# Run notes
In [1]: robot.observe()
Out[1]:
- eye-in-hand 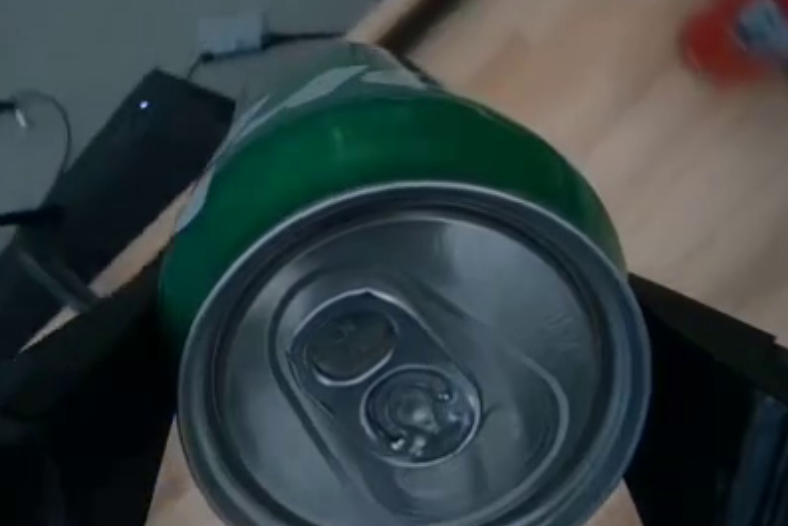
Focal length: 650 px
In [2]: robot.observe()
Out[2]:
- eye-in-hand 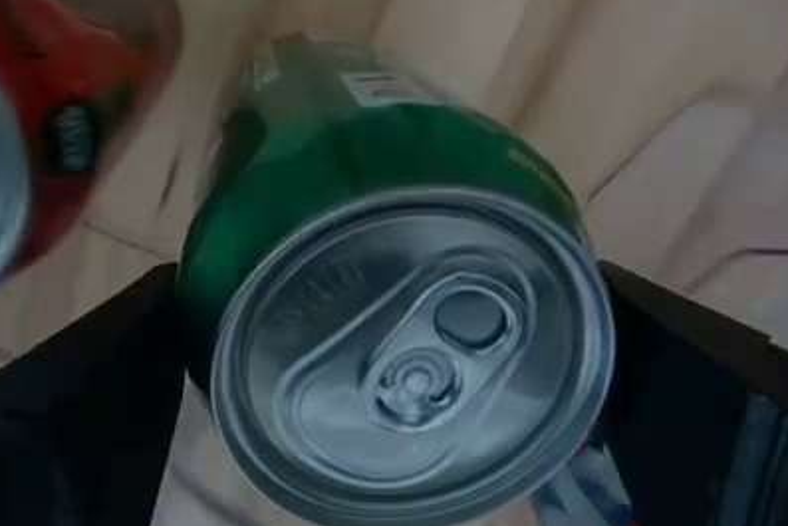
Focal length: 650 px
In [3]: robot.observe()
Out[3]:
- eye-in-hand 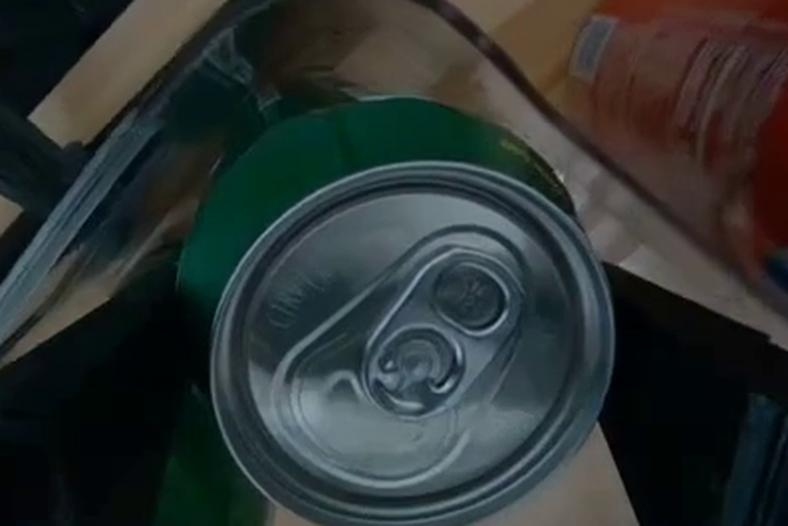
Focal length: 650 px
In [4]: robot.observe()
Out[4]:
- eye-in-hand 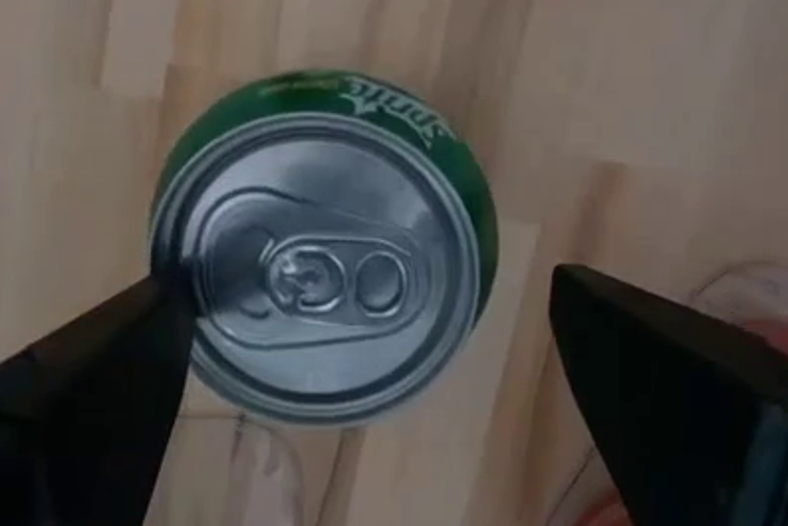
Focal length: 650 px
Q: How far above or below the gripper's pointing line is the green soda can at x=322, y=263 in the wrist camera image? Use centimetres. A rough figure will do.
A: up 1
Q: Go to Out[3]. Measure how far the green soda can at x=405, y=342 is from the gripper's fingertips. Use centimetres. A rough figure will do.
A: 2
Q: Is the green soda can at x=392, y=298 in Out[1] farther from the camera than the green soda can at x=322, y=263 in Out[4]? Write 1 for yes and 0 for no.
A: 0
